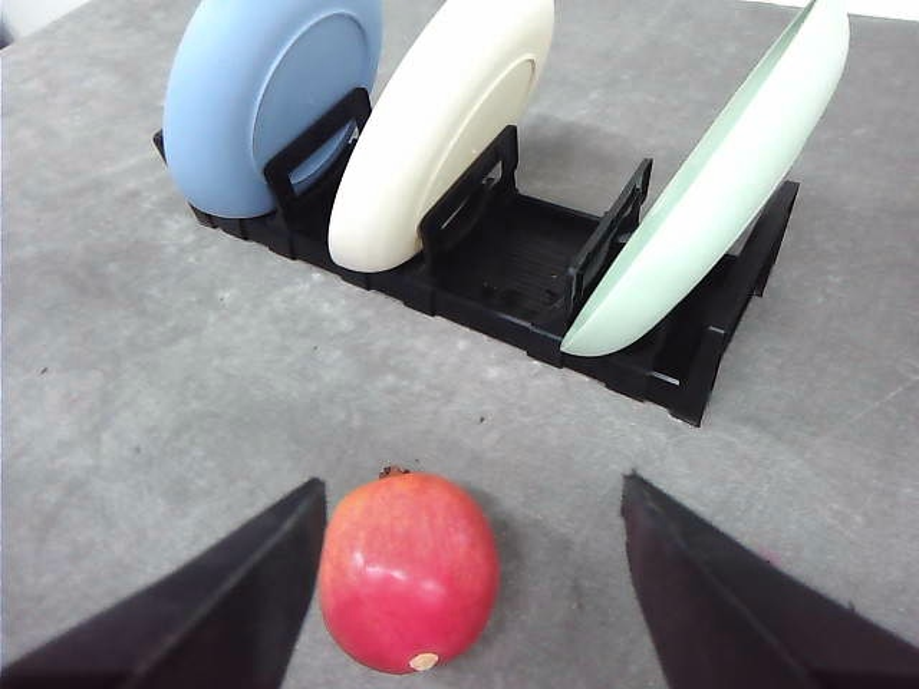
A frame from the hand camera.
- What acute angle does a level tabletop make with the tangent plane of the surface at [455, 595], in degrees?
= 53
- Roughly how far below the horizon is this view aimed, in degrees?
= 51
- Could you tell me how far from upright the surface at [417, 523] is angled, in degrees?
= 76
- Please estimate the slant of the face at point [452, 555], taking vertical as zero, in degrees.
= 51
